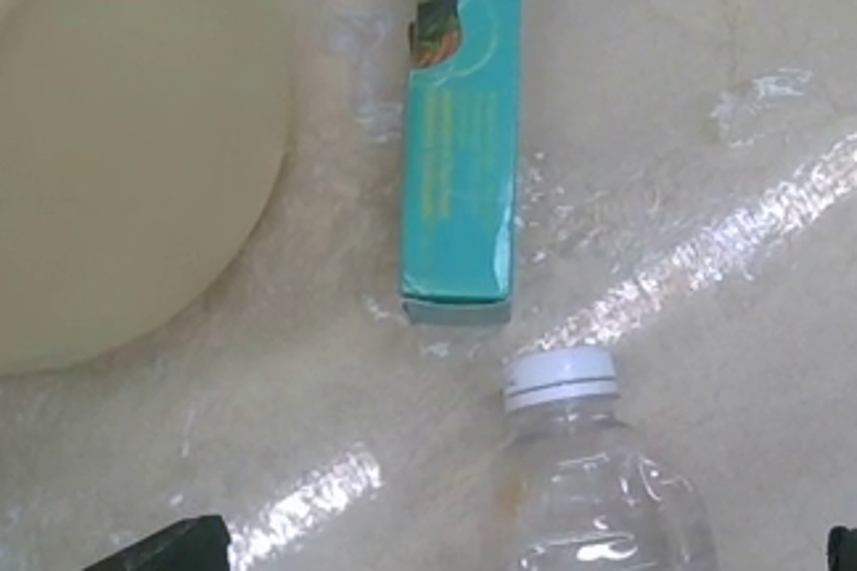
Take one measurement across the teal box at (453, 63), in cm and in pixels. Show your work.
Real size: about 3.8 cm
Edge pixels: (413, 62), (519, 65)
Size in pixels = sqrt((519 - 413)^2 + (65 - 62)^2) = 106 px
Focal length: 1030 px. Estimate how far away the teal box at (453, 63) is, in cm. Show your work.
Distance from the camera = focal length * real size / size in pixels = 1030 * 3.8 / 106 = 36.9 cm
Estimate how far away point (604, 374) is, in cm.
35.6
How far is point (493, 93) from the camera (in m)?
0.368
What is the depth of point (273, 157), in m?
0.381
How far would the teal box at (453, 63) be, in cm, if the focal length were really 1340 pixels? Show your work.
Distance from the camera = focal length * real size / size in pixels = 1340 * 3.8 / 106 = 48.0 cm
